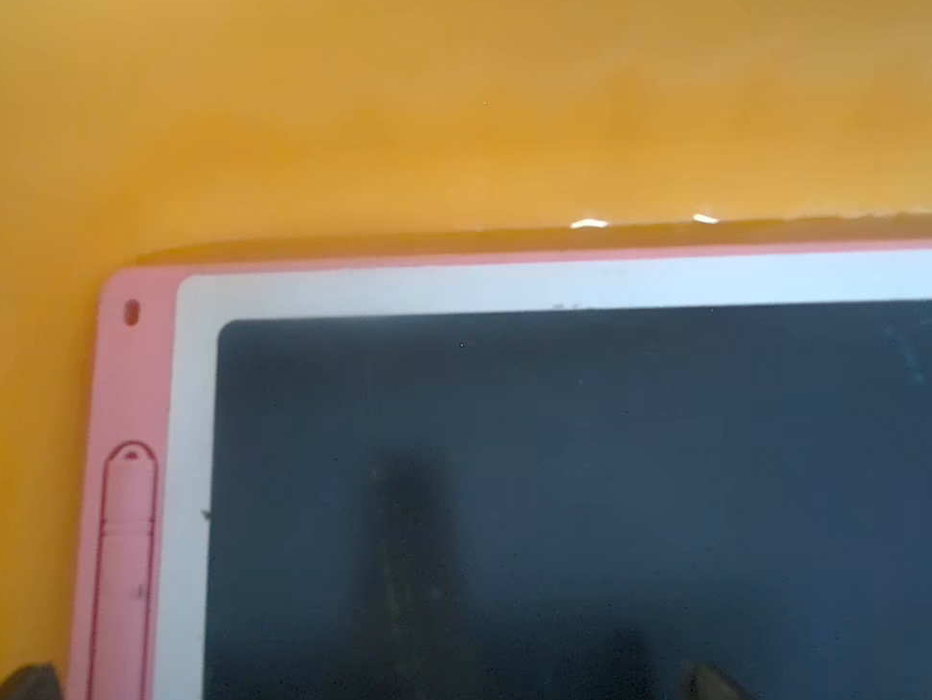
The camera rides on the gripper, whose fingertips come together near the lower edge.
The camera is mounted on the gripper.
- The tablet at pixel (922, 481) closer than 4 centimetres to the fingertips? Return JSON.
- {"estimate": false}
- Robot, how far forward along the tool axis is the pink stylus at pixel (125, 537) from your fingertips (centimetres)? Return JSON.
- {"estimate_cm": 2.5}
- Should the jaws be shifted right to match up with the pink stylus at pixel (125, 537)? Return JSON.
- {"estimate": false}
